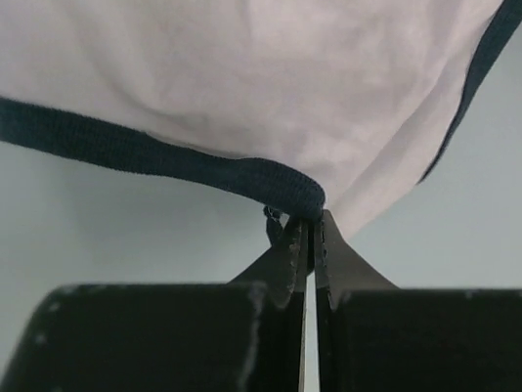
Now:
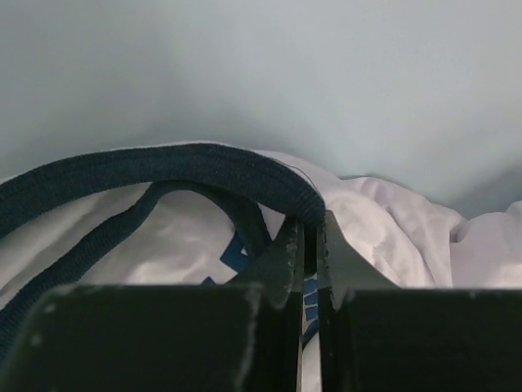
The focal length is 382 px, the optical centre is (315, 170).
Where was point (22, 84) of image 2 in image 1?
out of view
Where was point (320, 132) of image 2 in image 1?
out of view
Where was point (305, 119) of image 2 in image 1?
out of view
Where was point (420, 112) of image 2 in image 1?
out of view
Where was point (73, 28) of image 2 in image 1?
out of view
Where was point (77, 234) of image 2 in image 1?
out of view
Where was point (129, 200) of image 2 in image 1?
out of view
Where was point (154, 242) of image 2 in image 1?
out of view
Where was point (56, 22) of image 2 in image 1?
out of view
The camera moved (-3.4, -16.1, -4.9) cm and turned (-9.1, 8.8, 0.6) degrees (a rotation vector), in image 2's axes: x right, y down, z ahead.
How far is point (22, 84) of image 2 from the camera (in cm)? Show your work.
Match in image 1: out of view, so can't triangulate
Depth by eye ≈ 12.6 cm
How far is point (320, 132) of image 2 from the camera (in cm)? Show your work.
Match in image 1: out of view, so can't triangulate
Depth by eye ≈ 19.5 cm
